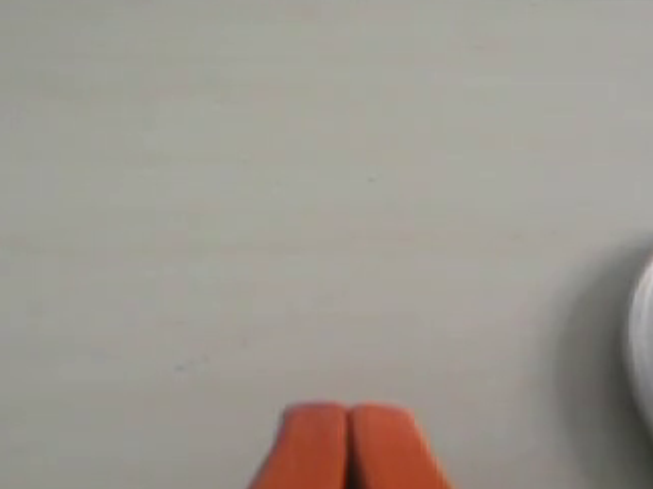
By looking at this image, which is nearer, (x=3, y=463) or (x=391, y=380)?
(x=3, y=463)

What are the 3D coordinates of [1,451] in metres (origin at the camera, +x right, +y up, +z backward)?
(-0.106, -0.067, -0.329)

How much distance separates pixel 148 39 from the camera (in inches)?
22.83

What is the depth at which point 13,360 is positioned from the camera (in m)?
0.36

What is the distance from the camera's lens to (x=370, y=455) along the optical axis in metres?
0.10

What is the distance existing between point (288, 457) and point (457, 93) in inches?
18.24

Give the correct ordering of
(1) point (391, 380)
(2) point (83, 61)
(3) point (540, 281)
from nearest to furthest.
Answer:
(1) point (391, 380) → (3) point (540, 281) → (2) point (83, 61)

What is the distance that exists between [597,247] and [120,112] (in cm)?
24.7

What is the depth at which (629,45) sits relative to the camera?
60.5cm

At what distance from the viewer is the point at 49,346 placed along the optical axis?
37.0cm

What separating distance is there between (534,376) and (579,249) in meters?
0.09

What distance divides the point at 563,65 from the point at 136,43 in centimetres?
24.9

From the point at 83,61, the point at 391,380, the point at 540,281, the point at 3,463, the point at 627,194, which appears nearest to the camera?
the point at 3,463

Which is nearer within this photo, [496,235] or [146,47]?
[496,235]

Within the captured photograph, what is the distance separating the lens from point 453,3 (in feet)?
2.12

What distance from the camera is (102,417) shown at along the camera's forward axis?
343 millimetres

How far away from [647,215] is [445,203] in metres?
0.09

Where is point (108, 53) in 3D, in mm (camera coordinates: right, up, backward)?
(-123, 108, -563)

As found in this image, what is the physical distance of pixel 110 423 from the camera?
34.1 centimetres

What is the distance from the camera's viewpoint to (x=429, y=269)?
41.7 cm

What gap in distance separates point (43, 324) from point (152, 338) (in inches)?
1.65

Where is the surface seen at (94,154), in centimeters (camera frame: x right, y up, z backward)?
(-11.1, 4.3, -47.7)

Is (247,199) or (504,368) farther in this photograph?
(247,199)
